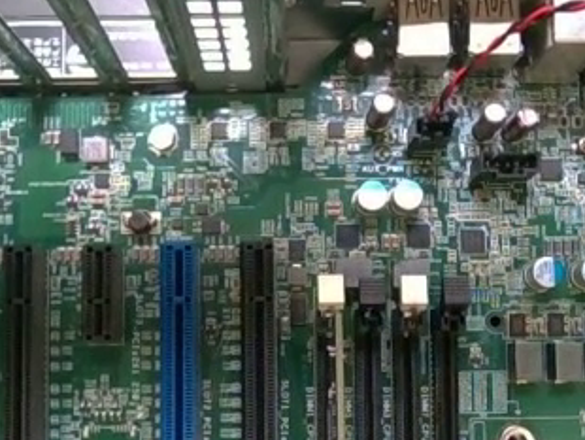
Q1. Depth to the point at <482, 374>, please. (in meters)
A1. 0.195 m

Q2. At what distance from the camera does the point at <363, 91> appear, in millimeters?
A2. 210 mm

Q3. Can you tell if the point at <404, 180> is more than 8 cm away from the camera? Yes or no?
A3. Yes

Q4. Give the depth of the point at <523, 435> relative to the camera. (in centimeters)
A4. 19.2 cm

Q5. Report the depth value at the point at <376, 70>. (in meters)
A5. 0.211 m

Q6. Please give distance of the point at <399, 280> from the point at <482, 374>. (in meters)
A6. 0.038 m

